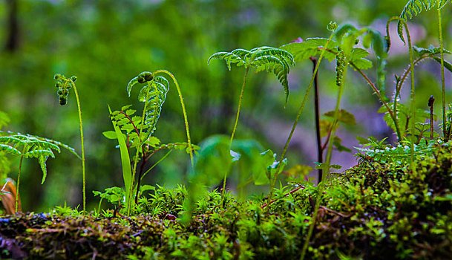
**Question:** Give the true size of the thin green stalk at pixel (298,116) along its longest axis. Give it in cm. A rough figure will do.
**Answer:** Roughly 12 cm

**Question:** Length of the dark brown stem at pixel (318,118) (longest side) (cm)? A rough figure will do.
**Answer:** Roughly 10 cm

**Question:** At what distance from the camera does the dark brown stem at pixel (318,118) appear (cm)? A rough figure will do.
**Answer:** Roughly 47 cm

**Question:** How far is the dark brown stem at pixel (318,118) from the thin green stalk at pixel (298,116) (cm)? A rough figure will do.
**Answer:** Roughly 13 cm

